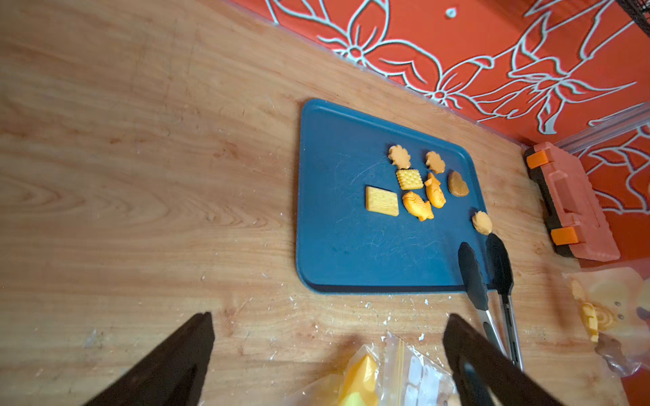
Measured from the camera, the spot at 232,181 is 10.7 in away.
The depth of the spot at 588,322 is 16.4 in.
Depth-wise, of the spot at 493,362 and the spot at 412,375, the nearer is the spot at 493,362.
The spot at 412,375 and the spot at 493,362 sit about 10.8 in from each other.
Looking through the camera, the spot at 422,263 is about 13.6 in away.
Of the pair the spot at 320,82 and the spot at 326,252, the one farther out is the spot at 320,82.
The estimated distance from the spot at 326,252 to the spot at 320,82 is 10.7 in.
